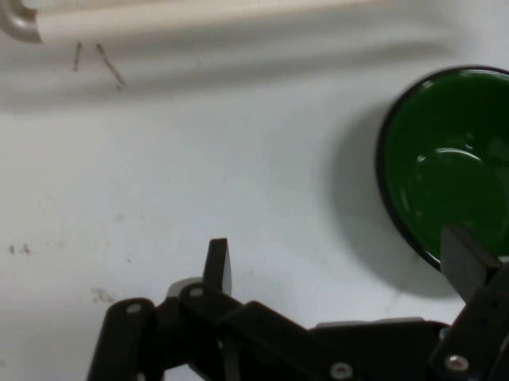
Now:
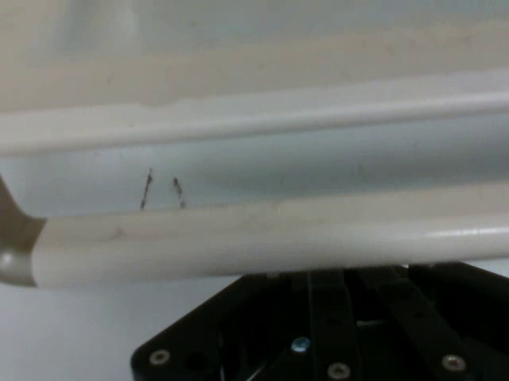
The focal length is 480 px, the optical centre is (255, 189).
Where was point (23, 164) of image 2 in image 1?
out of view
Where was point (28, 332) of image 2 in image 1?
[9, 142]
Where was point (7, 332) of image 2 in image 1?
out of view
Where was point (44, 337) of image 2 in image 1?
[21, 144]
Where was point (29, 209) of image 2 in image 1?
out of view
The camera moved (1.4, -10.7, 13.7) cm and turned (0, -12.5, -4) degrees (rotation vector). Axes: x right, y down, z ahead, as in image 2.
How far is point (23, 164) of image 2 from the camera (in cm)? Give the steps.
In image 1: out of view, so can't triangulate
Estimated depth ≈ 25.5 cm
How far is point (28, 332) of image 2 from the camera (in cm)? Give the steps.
In image 1: (9, 142)
Lens distortion: small
Without the rotation = (9, 142) rotated by (0, 12.5, 4) degrees = (133, 134)
Disparity in y = 134 - 332 = -198 px
Pixels from centre = 134 - 189 = -55 px
Depth = (focal length * move down - pixels from centre * move ahead) / disparity = (480 * (-10.7) - (-55) * 13.7) / (-198) = (-5136 - (-753.5)) / (-198) = -4382.5 / (-198) = 22.1 cm
